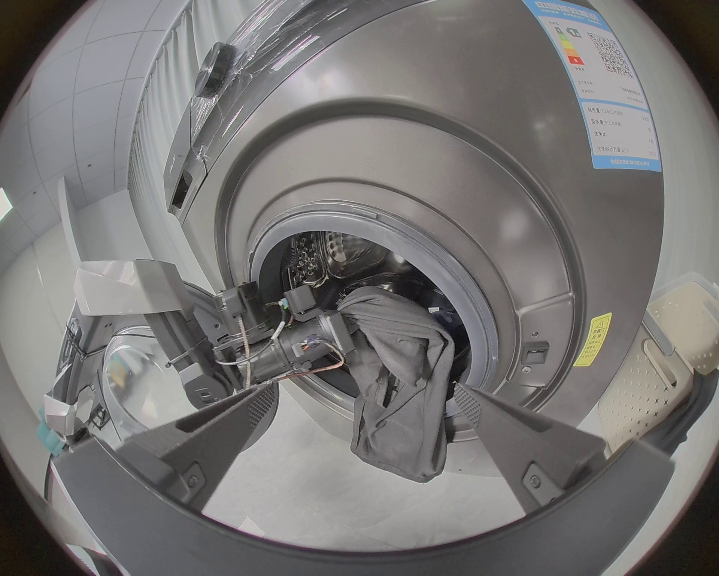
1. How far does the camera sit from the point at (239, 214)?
Seen from the camera, the point at (239, 214) lies at a depth of 19.8 centimetres.
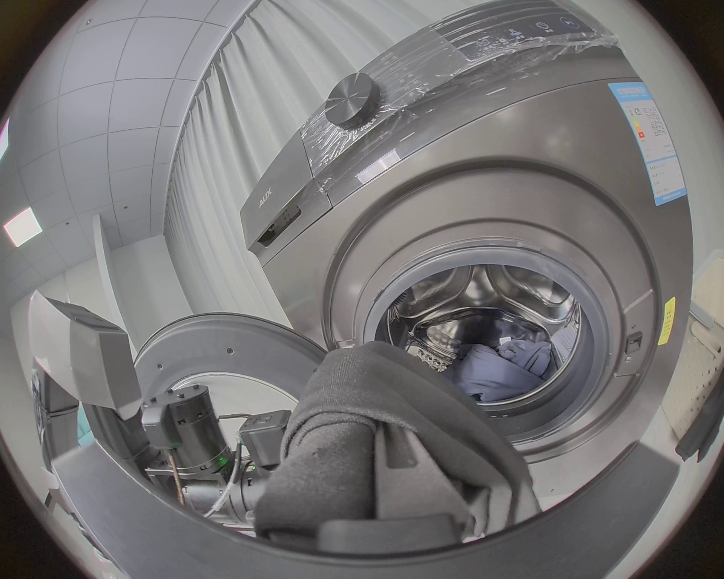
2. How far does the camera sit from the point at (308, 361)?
Seen from the camera, the point at (308, 361) lies at a depth of 27.1 centimetres.
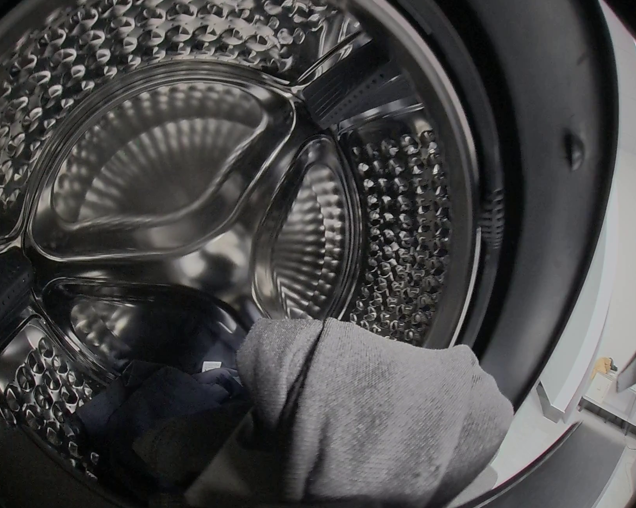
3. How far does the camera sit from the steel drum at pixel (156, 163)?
Seen from the camera, the steel drum at pixel (156, 163) lies at a depth of 17.9 centimetres.
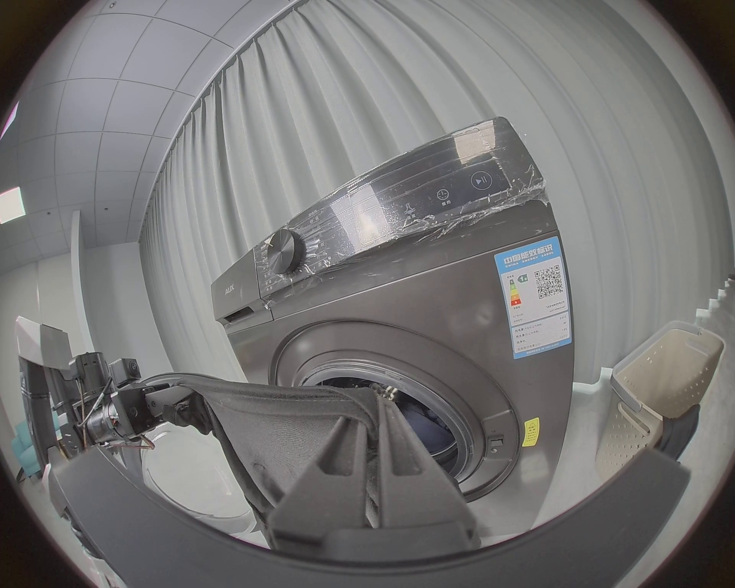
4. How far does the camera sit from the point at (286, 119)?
Seen from the camera, the point at (286, 119) lies at a depth of 80.5 centimetres.
